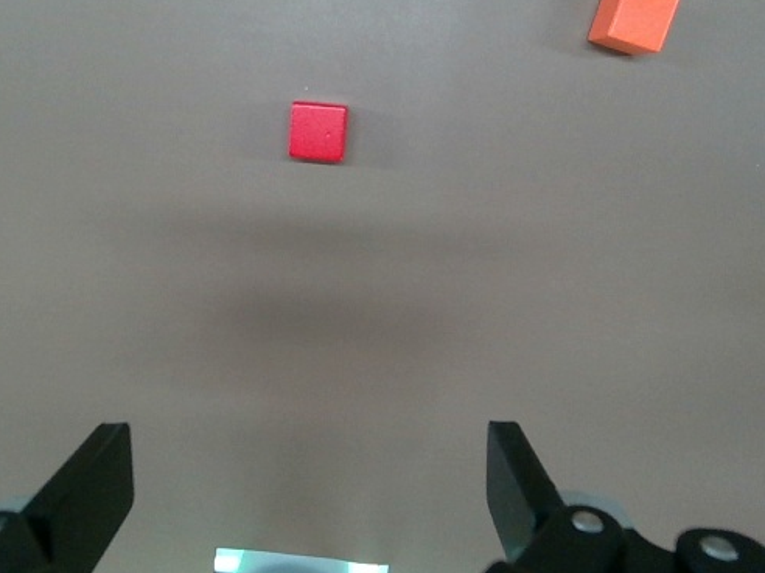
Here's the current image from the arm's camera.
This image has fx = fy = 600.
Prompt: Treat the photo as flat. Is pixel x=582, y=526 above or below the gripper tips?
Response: below

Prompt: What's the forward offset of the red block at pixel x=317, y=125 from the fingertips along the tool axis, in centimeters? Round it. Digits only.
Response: 38

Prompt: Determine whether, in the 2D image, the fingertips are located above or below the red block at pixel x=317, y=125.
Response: below

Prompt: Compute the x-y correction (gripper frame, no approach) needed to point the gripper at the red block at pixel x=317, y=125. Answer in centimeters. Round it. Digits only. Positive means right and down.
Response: -2, -10

